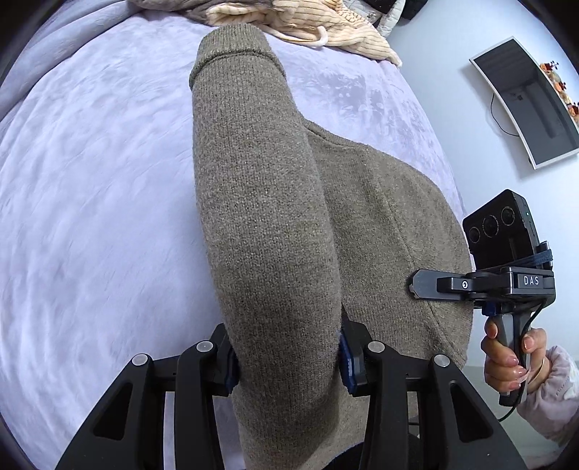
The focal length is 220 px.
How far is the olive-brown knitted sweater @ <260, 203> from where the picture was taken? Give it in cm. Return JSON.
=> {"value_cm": 7.7}
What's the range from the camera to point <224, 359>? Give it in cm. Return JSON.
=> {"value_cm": 7.6}
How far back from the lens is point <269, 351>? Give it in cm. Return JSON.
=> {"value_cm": 7.5}
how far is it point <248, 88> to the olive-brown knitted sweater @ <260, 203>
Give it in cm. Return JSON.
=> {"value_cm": 5.3}
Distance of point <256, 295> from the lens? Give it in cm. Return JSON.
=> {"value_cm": 7.5}
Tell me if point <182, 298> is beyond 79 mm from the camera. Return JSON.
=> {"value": true}
